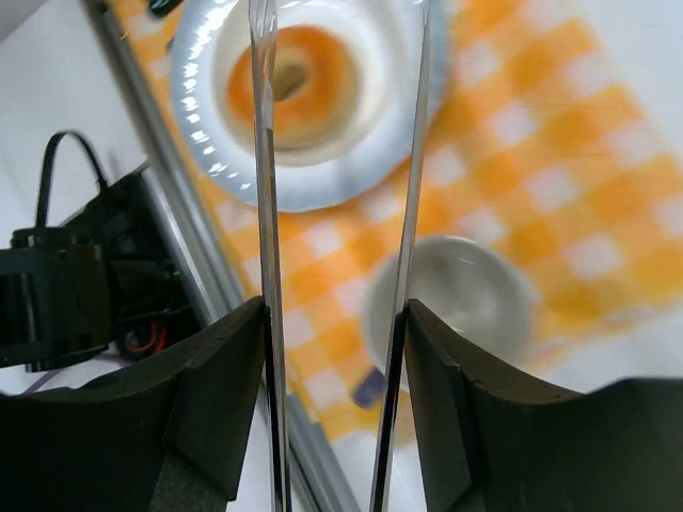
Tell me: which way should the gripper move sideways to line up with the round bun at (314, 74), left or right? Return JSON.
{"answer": "left"}

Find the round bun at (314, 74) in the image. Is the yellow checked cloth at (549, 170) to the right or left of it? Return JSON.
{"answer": "right"}

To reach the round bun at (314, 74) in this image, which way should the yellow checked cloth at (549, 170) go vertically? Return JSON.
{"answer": "up"}

